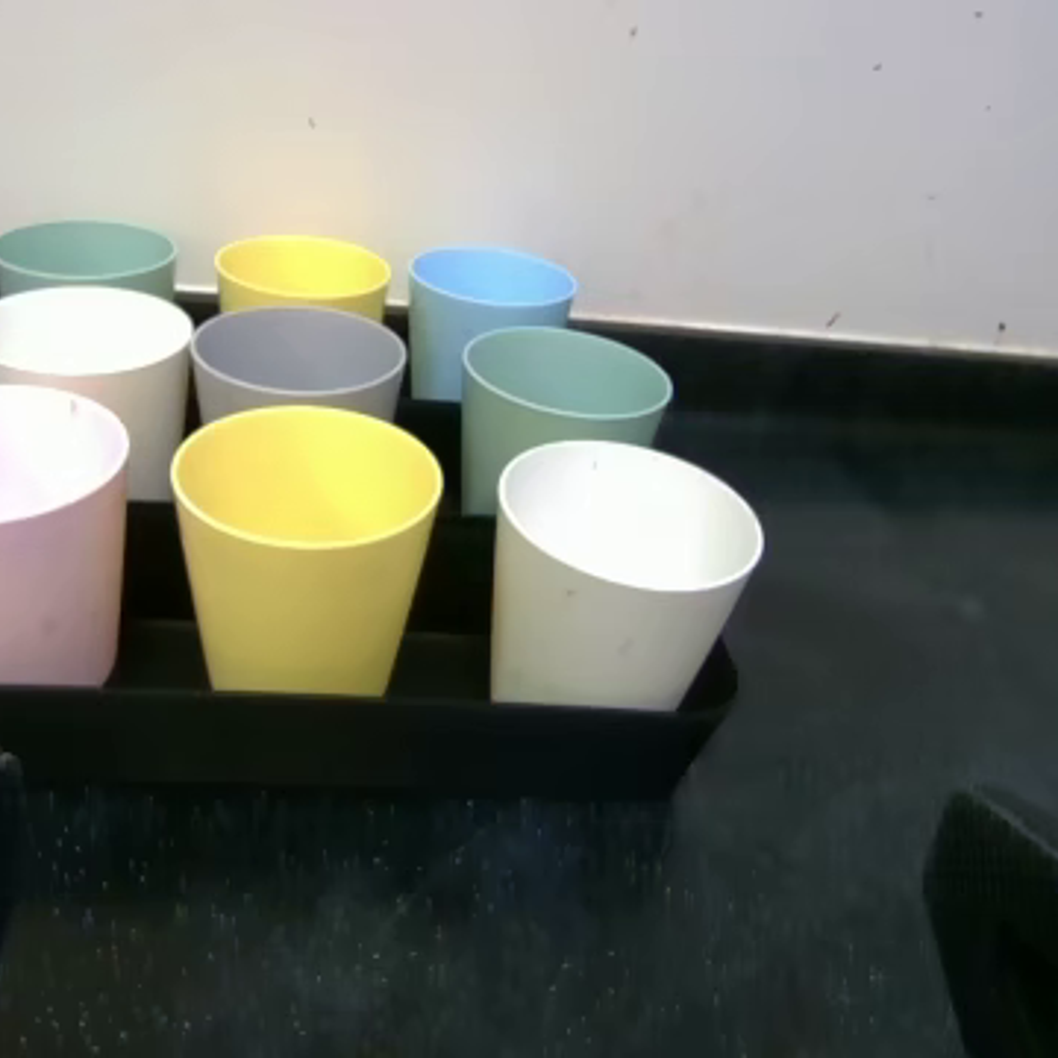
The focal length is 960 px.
1. the depth at the black tray?
1. 27.6 cm
2. 18.4 cm
3. 41.5 cm
1
2. Tell me if the white cup at (630,533) would slide into a 10 cm opening without touching the sides.
1. No
2. Yes
2
3. What's the distance from my viewpoint to the white cup at (630,533)?
1. 31.5 cm
2. 8.1 cm
3. 16.0 cm
4. 4.1 cm
1
